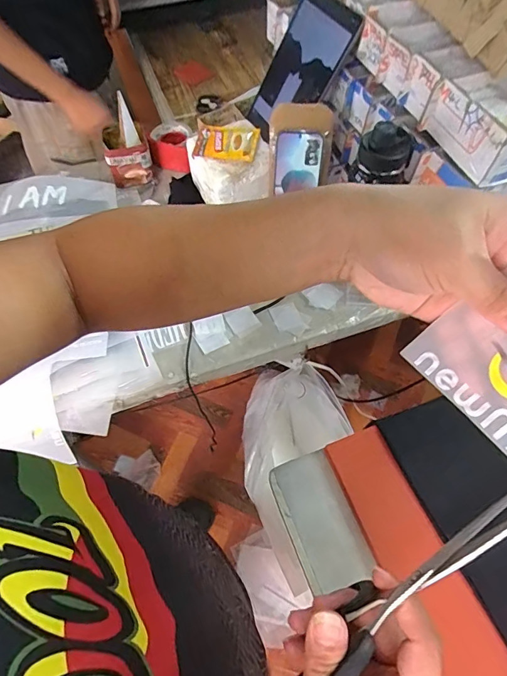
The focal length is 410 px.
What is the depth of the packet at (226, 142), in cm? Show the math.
Opposite edges: (195, 142), (257, 145)
True size ≈ 11.6 cm
Apparent size = √((257 - 195)² + (145 - 142)²) = 62 px
Depth = focal length × true size / apparent size = 410 × 11.6 / 62 = 76.7 cm
